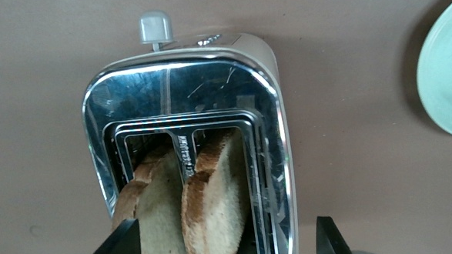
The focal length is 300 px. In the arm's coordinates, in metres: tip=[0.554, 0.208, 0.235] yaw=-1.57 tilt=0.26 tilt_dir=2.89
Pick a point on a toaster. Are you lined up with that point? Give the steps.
Toaster: pixel (199, 85)
Going straight down, the gripper lands at: (241, 156)
Gap right in the picture ≈ -0.026 m
Gap up in the picture ≈ 0.063 m
Picture right, in the arm's axes = (cos(yaw), sin(yaw)) = (cos(-1.57), sin(-1.57)) = (0.001, -1.000)
Picture up, in the arm's axes = (-sin(yaw), cos(yaw)) = (1.000, 0.001)
Move = gap right · picture right + gap up · picture up = -0.026 · (0.001, -1.000) + 0.063 · (1.000, 0.001) = (0.063, 0.026) m
New position = tip + move = (0.554, 0.208) + (0.063, 0.026) = (0.617, 0.234) m
Distance to move = √(0.063² + 0.026²) = 0.068 m
Lined up (within 0.02 m)? 0.068 ≥ 0.02, so no
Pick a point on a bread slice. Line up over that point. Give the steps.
Bread slice: pixel (216, 208)
Going straight down, the gripper lands at: (241, 156)
Gap right in the picture ≈ -0.016 m
Gap up in the picture ≈ -0.022 m
Picture right, in the arm's axes = (cos(yaw), sin(yaw)) = (cos(-1.57), sin(-1.57)) = (0.001, -1.000)
Picture up, in the arm's axes = (-sin(yaw), cos(yaw)) = (1.000, 0.001)
Move = gap right · picture right + gap up · picture up = -0.016 · (0.001, -1.000) + (-0.022) · (1.000, 0.001) = (-0.022, 0.016) m
New position = tip + move = (0.554, 0.208) + (-0.022, 0.016) = (0.532, 0.224) m
Distance to move = √((-0.022)² + 0.016²) = 0.027 m
Lined up already (within 0.02 m)? 0.027 ≥ 0.02, so no
